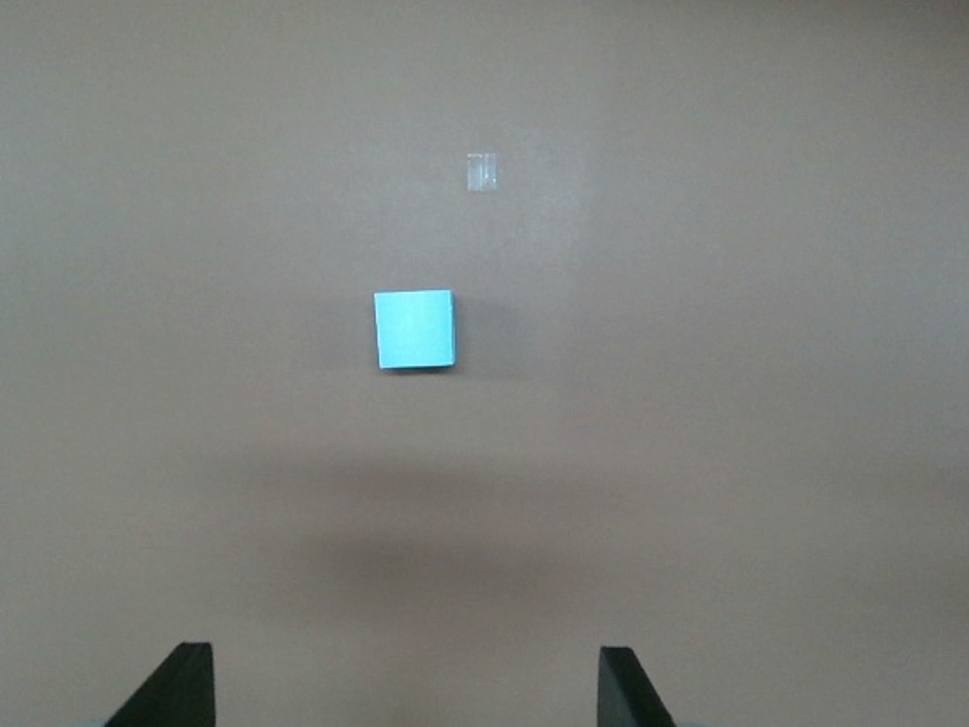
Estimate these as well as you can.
From the fingertips, the distance to the small sky-blue matte cube comes to 15.4 in.
